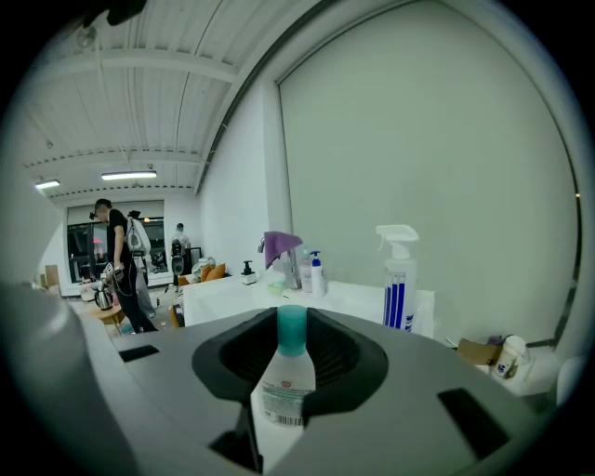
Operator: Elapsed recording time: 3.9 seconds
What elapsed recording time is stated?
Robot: The stated elapsed recording time is 3.9 seconds.
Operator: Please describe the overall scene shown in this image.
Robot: A wide-angle view shows a gripper in the foreground with a capped bottle between its dark jaws. Beyond it, a white surface holds several bottles and a purple cloth beside a large pale panel. In the background, a person in dark clothing stands in a bright room with a white ceiling and strip lights.
Operator: Which has more distance from the camera: the spot at pixel (373, 150) or the spot at pixel (339, 125)?
Robot: spot at pixel (339, 125)
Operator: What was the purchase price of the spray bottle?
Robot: The purchase price of the spray bottle cannot be determined from the photograph.
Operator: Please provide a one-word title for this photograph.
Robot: Gripper
Operator: is the teal cap at pixel (292, 331) behind the blue-striped spray bottle at pixel (399, 280) depth-wise
Robot: no
